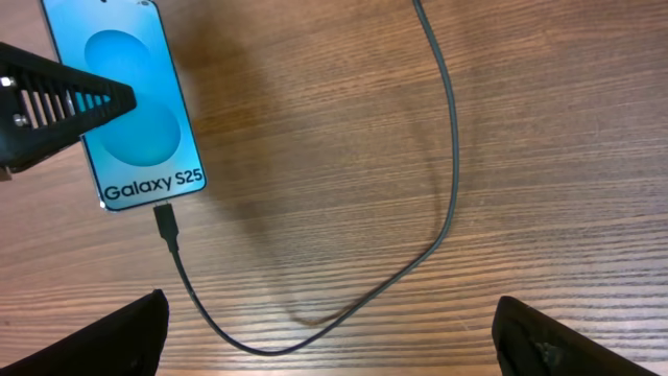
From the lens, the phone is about 8.6 inches away.
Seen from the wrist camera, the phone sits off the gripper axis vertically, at 2.8 inches up.
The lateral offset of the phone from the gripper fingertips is 5.7 inches left.
